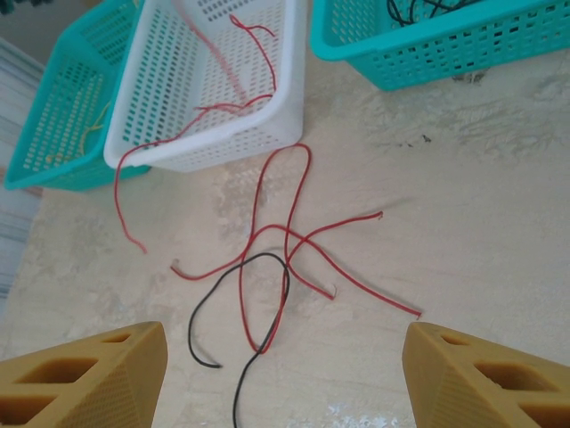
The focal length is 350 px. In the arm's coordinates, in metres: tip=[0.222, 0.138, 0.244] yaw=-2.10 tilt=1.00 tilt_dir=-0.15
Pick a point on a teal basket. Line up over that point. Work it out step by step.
Teal basket: pixel (487, 33)
Spot straight below the gripper: (432, 361)
Gap right in the picture ≈ 0.090 m
Gap up in the picture ≈ 0.236 m
Picture right, in the arm's axes = (cos(yaw), sin(yaw)) = (cos(-2.10), sin(-2.10)) = (-0.505, -0.863)
Picture up, in the arm's axes = (-sin(yaw), cos(yaw)) = (0.863, -0.505)
Move = gap right × picture right + gap up × picture up = 0.090 × (-0.505, -0.863) + 0.236 × (0.863, -0.505) = (0.158, -0.197) m
Goal = tip + move = (0.222, 0.138) + (0.158, -0.197) = (0.380, -0.059) m
Distance to move = √(0.158² + (-0.197)²) = 0.253 m
Lined up before the move (within 0.02 m)? 0.253 ≥ 0.02, so no
